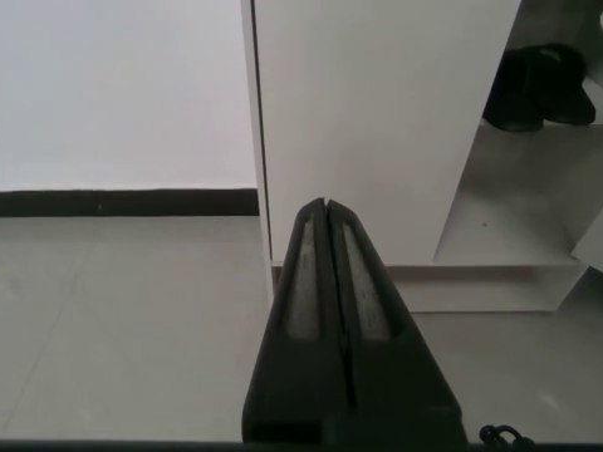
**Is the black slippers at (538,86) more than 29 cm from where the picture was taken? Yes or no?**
Yes

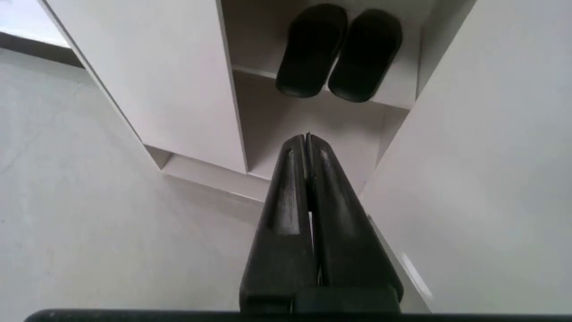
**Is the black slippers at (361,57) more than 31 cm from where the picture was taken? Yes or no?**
Yes

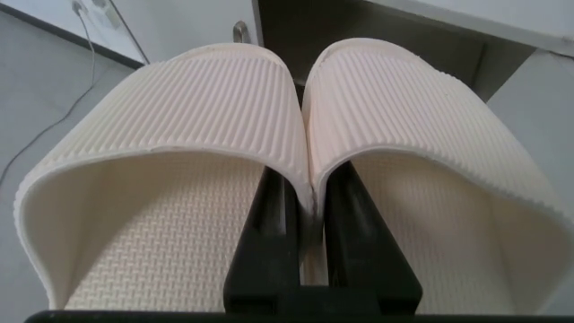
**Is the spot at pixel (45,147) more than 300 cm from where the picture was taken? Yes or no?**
No

